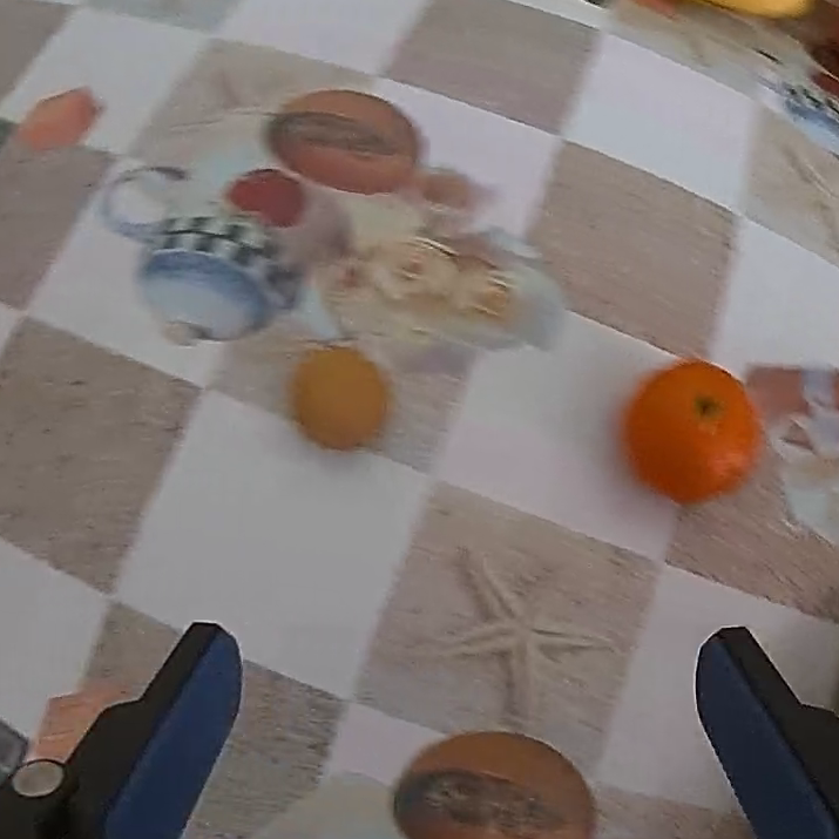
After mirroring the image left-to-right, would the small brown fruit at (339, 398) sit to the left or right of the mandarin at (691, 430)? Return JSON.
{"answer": "right"}

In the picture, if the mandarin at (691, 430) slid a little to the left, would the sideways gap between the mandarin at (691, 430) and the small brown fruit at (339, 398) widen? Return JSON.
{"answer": "no"}

